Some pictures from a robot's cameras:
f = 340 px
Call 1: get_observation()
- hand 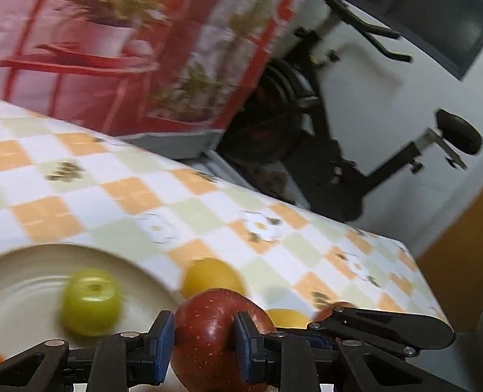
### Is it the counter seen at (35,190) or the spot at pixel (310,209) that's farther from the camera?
the spot at pixel (310,209)

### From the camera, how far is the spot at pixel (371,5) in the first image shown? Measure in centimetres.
around 144.3 cm

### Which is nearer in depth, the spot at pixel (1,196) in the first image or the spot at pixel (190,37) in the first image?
the spot at pixel (1,196) in the first image

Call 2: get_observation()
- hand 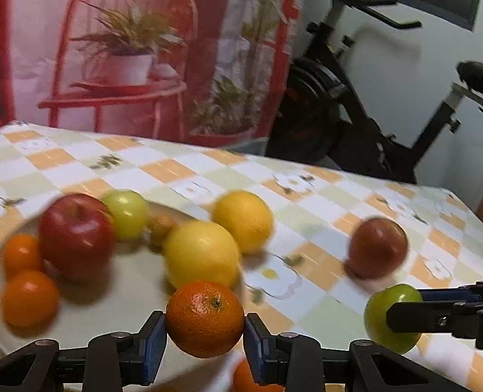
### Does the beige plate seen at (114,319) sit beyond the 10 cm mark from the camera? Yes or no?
yes

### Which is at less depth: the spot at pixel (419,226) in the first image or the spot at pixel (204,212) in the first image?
the spot at pixel (204,212) in the first image

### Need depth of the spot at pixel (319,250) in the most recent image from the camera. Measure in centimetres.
around 35.5 cm

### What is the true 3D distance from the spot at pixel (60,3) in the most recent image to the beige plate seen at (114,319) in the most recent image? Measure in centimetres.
around 71.6 cm

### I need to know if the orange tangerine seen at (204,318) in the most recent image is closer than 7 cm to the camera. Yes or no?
no

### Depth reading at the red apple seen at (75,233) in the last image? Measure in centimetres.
around 21.0 cm

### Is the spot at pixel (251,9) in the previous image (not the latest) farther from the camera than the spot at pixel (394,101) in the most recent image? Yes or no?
no

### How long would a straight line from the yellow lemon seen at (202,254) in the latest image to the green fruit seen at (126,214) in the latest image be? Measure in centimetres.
around 8.4 cm

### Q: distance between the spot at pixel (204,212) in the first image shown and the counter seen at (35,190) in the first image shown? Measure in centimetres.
around 20.1 cm

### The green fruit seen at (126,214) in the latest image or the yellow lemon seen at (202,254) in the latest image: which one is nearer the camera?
the yellow lemon

